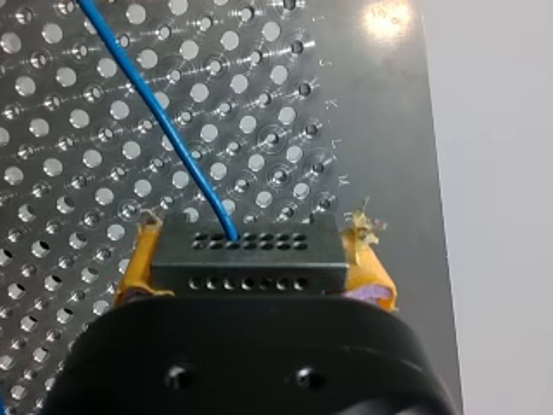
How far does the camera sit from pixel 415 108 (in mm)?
266

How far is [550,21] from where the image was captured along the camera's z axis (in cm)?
26.9

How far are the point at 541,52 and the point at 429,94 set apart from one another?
6.3 cm

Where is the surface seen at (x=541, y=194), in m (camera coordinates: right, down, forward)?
(0.146, -0.007, 0.295)

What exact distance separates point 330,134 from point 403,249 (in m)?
0.08

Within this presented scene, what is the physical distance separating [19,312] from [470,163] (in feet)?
0.84

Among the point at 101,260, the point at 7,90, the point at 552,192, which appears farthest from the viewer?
the point at 552,192

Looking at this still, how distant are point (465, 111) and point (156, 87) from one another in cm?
15.9

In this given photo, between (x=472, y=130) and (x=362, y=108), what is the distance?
6.3 cm

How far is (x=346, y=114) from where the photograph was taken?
0.26 meters

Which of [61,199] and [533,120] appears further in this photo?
[533,120]

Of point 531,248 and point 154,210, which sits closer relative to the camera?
point 154,210

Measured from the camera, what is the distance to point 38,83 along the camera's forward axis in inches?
9.55

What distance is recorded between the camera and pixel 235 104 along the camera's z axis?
25.6 cm

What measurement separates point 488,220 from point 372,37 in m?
0.12

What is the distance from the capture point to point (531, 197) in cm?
29.5

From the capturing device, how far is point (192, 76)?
249 millimetres

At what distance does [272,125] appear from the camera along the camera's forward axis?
26.1cm

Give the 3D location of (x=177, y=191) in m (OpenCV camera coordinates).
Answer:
(-0.051, -0.008, 0.264)

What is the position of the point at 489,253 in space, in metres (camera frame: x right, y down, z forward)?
(0.121, 0.026, 0.302)

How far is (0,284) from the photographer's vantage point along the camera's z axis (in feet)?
0.88

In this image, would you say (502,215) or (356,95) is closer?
(356,95)

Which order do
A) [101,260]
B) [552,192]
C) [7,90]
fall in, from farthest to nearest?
[552,192] → [101,260] → [7,90]
